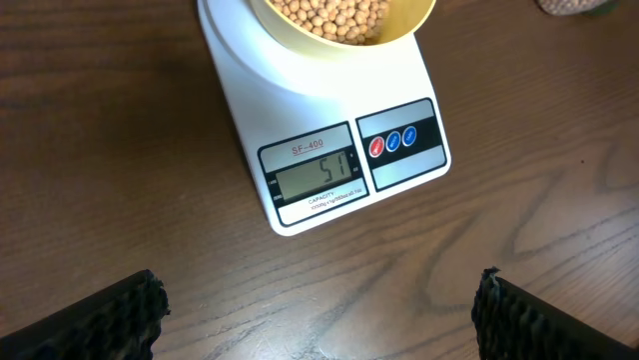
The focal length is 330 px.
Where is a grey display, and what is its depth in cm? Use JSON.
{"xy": [314, 175], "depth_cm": 22.0}
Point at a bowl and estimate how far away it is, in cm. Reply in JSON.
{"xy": [404, 16], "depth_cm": 20.2}
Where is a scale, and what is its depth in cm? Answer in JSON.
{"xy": [337, 120], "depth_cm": 22.5}
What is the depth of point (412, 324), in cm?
25.1
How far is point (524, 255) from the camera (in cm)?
28.8
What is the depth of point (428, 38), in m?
0.282
